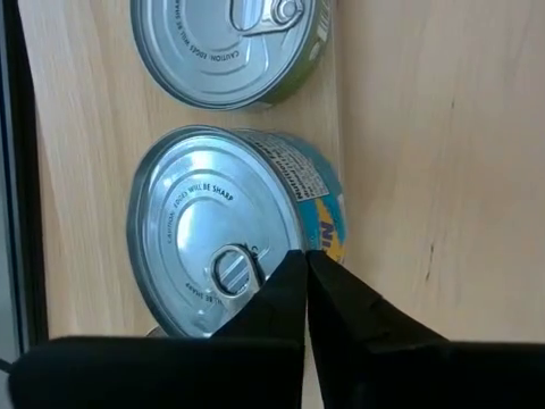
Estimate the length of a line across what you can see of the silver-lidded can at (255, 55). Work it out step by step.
Actual span ≈ 8.0 cm
Edges: (141, 55), (319, 55)
Span in pixels = 319 - 141 = 178 px
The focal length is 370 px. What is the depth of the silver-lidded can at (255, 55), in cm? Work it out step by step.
Depth = focal length * actual span / span in pixels = 370 * 8.0 / 178 = 16.6 cm
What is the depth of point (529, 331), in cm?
20.3
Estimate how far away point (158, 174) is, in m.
0.135
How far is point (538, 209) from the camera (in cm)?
19.0
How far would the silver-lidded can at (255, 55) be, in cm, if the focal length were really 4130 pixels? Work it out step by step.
Depth = focal length * actual span / span in pixels = 4130 * 8.0 / 178 = 185.6 cm
